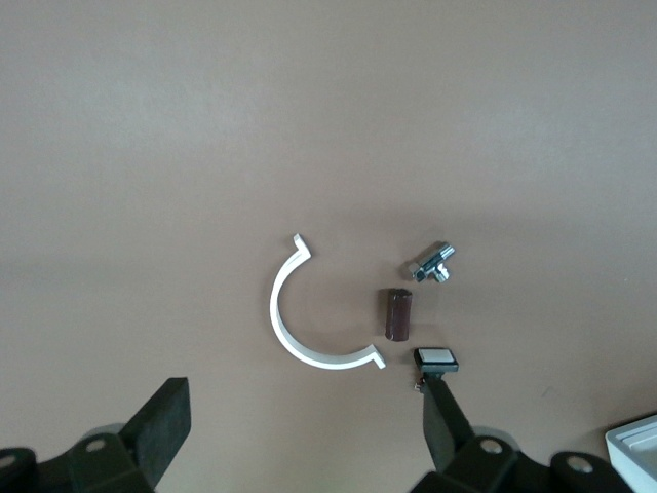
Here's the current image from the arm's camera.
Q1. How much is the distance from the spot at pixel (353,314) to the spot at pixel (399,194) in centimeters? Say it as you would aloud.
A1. Sixteen centimetres.

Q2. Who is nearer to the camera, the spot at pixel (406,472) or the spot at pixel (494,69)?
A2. The spot at pixel (494,69).

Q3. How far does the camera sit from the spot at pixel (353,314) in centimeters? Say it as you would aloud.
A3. Fifty-one centimetres.

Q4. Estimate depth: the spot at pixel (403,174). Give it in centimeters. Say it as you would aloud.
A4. Forty-seven centimetres.

